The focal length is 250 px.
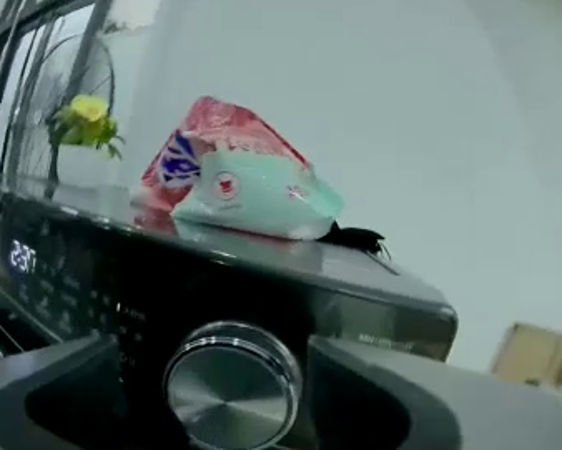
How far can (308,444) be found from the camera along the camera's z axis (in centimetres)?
11.5

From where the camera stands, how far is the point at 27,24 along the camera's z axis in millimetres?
1351

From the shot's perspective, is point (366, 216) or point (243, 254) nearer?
point (243, 254)

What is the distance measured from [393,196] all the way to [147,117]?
3.382ft

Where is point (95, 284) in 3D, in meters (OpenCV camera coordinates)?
(-0.108, 0.038, 0.120)

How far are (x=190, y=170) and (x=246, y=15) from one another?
1.043m

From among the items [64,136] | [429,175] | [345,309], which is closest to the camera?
[345,309]

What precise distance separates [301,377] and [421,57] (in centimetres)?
112.6

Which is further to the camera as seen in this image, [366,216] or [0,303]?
[366,216]

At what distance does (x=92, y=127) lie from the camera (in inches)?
11.57

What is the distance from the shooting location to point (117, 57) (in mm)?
1292

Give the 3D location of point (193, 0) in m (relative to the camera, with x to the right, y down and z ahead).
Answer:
(-0.342, -1.078, 0.901)

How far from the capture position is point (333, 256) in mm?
213

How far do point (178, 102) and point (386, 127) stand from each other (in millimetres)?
811

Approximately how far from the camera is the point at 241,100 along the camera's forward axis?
35.52 inches

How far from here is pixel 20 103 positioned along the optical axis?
134.5 centimetres

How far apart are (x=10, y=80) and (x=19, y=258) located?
316.8 cm

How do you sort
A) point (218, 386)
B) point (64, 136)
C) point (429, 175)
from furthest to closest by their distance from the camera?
point (429, 175)
point (64, 136)
point (218, 386)

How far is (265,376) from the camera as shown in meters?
0.100

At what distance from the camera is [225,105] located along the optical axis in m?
0.330

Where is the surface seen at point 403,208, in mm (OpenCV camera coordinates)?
(416, -54, 858)

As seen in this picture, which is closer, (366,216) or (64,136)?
(64,136)

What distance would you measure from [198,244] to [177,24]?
1.305 m
